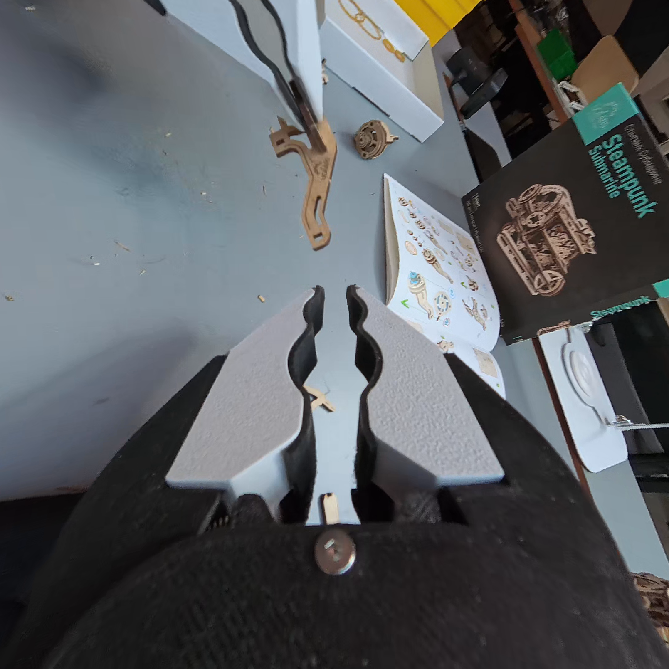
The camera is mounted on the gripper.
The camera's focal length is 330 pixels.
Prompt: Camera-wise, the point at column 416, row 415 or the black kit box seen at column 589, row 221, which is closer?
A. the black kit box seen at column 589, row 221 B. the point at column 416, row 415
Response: B

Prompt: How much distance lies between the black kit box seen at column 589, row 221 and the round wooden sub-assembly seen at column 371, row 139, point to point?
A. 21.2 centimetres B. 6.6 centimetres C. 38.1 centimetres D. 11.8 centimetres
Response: A

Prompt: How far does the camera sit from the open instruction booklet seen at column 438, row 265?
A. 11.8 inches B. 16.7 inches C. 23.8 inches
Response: A

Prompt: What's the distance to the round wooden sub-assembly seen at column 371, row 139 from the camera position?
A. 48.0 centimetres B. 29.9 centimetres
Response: B

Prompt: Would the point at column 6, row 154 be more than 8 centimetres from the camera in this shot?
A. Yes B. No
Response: A

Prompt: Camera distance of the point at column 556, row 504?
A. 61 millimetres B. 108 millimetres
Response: A

